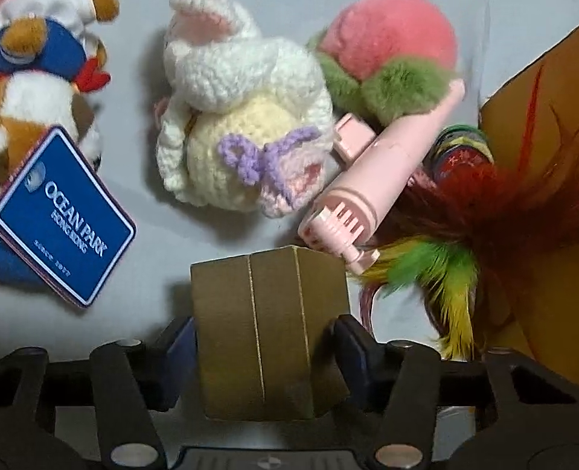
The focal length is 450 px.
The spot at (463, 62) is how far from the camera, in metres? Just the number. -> 0.346
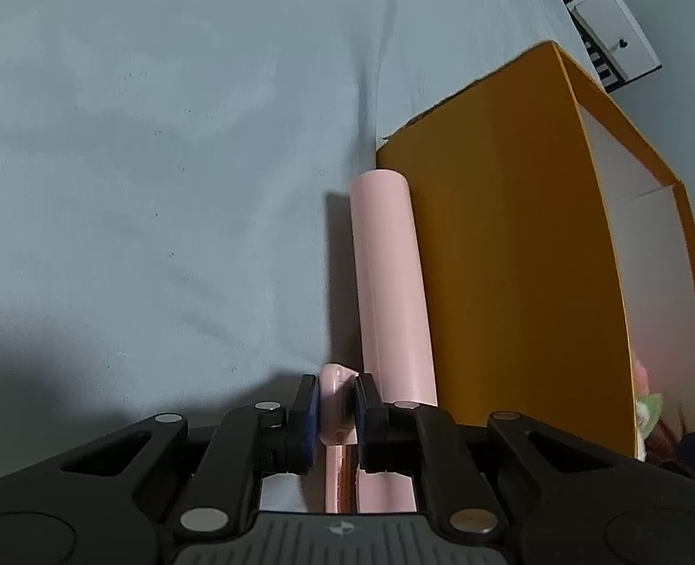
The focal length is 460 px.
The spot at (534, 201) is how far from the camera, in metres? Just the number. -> 0.154
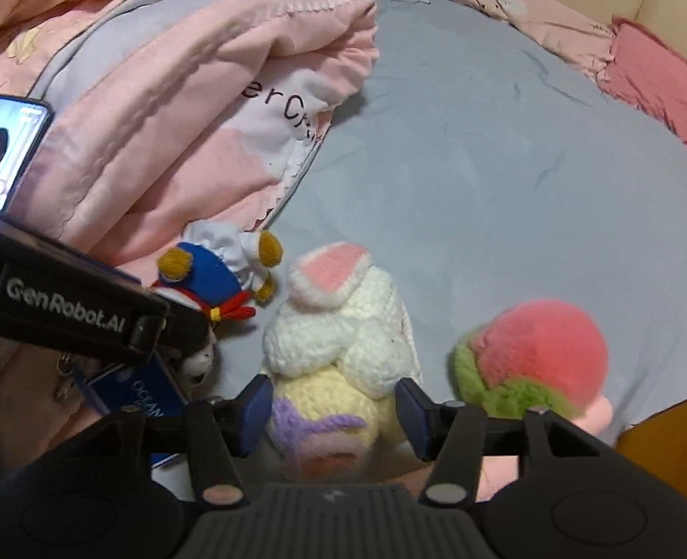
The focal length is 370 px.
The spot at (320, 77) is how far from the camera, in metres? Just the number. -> 0.296
